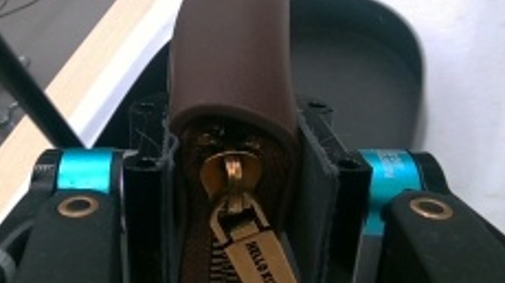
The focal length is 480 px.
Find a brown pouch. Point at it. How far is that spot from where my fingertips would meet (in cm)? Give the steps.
Where the fingertips would meet: at (225, 161), depth ≈ 11.4 cm
Brown pouch: at (231, 95), depth ≈ 9.1 cm
Forward = object depth − fingertip depth = 9.1 − 11.4 = -2.3 cm
Right of the fingertips ≈ -0.1 cm
Down from the fingertips ≈ -1.4 cm
Distance = √(forward² + right² + down²) = √((-2.3)² + (-0.1)² + (-1.4)²) = 2.7 cm
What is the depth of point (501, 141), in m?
0.206
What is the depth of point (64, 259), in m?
0.061
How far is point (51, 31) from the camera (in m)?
1.828
